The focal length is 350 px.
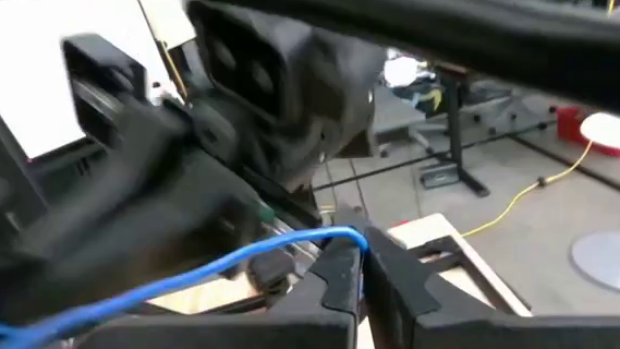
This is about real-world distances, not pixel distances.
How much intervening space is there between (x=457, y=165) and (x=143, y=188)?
101.93 inches

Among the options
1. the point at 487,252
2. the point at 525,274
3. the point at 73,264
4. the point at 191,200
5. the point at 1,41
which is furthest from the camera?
the point at 1,41

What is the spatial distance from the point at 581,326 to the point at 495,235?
2.094m

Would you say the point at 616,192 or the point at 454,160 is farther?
the point at 454,160

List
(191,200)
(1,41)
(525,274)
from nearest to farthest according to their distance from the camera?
(191,200)
(525,274)
(1,41)

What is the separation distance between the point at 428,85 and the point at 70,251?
3.015 metres

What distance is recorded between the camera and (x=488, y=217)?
1997 millimetres

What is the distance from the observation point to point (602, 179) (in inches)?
79.77

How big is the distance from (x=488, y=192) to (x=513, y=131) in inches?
40.42

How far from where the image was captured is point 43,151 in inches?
89.49

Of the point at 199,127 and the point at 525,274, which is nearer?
the point at 199,127

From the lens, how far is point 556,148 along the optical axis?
246.7cm

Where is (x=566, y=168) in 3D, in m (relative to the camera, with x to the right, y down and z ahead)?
(1.698, -0.041, 2.230)

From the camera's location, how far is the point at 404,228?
2.733 ft

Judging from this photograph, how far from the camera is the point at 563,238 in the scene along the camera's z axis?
169.6 cm

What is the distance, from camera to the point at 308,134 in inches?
6.14

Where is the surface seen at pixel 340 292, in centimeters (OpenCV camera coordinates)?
(0.6, 2.2, 6.5)

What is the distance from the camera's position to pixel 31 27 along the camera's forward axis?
7.323 ft

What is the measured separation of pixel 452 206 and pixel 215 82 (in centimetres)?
226.3

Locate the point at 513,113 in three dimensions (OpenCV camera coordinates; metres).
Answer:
(1.857, -0.552, 3.107)

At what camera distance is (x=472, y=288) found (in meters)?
0.625

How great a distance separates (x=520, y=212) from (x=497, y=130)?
124.0 centimetres
